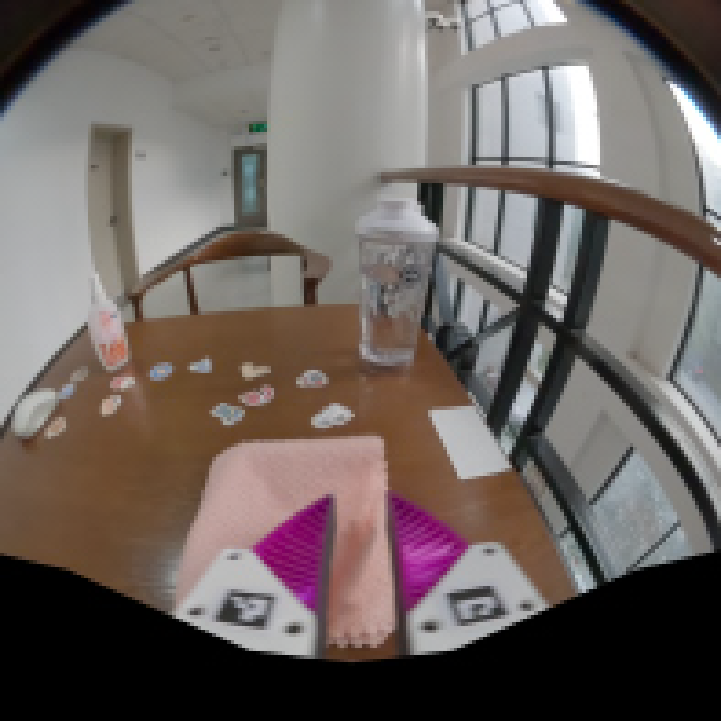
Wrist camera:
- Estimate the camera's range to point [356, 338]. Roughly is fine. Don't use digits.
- Forty-eight centimetres
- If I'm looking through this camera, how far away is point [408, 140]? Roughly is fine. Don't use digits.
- One hundred twenty-six centimetres
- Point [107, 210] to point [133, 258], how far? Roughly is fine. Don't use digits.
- Seventy-three centimetres
